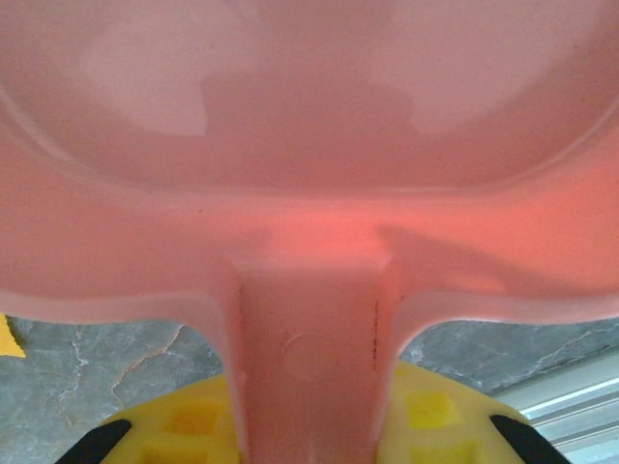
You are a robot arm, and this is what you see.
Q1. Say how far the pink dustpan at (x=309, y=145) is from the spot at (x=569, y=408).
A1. approximately 18.2 cm

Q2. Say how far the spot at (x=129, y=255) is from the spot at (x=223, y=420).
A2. approximately 3.3 cm

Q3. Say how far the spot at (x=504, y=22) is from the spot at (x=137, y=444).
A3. approximately 9.5 cm

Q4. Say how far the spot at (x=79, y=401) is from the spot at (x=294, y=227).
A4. approximately 14.1 cm

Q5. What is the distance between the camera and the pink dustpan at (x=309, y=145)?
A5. approximately 7.6 cm

